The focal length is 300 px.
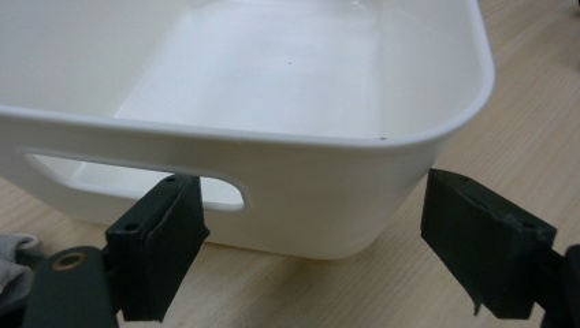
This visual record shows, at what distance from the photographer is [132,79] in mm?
201

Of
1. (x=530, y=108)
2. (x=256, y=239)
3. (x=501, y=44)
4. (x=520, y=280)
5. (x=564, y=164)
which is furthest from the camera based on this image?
(x=501, y=44)

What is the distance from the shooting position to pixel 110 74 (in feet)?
0.610

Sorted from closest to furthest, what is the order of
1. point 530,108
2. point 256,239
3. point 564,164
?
1. point 256,239
2. point 564,164
3. point 530,108

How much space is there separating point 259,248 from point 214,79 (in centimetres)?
12.4

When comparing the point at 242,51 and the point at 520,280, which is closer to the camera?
the point at 520,280

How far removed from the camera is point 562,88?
8.51 inches

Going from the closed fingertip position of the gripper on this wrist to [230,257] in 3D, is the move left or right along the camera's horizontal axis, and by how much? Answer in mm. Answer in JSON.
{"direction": "left", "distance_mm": 39}

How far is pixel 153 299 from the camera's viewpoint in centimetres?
6.7

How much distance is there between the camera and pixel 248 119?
7.37 inches

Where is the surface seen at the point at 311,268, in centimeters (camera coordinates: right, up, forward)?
(1.0, -5.0, 14.2)

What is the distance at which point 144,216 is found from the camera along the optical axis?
0.067m

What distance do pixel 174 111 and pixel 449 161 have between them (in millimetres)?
175

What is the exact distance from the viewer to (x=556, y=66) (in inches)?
9.14

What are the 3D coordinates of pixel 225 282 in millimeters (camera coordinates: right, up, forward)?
(-31, -56, 139)

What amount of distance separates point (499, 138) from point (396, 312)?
133 mm

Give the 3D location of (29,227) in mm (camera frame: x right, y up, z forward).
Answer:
(-140, -34, 158)

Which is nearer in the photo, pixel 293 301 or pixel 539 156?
pixel 293 301

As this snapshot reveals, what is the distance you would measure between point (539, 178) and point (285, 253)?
0.153m

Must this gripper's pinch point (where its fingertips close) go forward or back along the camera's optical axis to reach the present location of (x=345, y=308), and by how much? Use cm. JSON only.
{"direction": "forward", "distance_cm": 1.8}

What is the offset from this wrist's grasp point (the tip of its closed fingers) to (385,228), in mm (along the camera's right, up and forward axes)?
(40, -26, 40)

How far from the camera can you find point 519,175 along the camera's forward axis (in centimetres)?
17.2

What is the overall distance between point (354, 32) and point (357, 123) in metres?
0.097

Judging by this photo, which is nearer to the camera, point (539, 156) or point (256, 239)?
point (256, 239)

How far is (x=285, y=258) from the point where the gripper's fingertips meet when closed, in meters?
0.052

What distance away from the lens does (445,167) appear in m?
0.176

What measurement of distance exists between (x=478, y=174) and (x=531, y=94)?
0.309 feet
